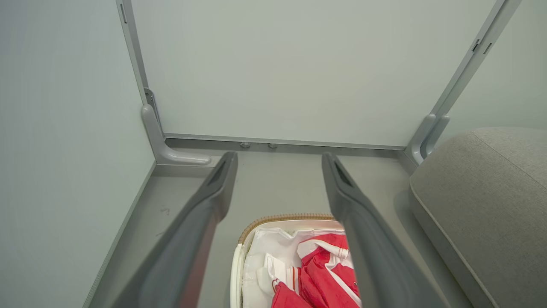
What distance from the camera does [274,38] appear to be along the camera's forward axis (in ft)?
1.806

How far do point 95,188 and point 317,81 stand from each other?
596 mm

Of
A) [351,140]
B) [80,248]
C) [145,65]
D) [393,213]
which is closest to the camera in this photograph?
[80,248]

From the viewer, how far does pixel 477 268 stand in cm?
41.4

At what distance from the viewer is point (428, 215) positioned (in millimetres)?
539

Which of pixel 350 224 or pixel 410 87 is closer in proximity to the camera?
pixel 350 224

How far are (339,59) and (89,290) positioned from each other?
0.764m

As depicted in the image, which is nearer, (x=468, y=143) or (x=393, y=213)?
(x=468, y=143)

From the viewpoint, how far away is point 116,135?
1.327 ft

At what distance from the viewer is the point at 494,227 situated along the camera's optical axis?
391 millimetres

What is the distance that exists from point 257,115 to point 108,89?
406mm

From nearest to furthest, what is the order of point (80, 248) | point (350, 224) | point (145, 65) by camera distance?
1. point (350, 224)
2. point (80, 248)
3. point (145, 65)

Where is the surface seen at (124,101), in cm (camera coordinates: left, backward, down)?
(31.5, -42.5, -9.2)

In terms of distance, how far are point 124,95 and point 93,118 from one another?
0.106 metres

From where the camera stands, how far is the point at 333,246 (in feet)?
1.341

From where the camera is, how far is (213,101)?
2.115 feet

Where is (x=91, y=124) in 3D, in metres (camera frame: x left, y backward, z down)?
(0.306, -0.334, -0.035)

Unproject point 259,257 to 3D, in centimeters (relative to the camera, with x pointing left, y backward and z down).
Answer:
(3.2, -42.5, 23.2)

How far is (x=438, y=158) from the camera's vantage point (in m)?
0.534

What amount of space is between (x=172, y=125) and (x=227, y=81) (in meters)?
0.249

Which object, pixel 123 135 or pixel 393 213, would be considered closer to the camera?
pixel 123 135

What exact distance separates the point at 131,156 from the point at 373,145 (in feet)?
2.649

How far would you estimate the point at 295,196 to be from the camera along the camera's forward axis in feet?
2.198
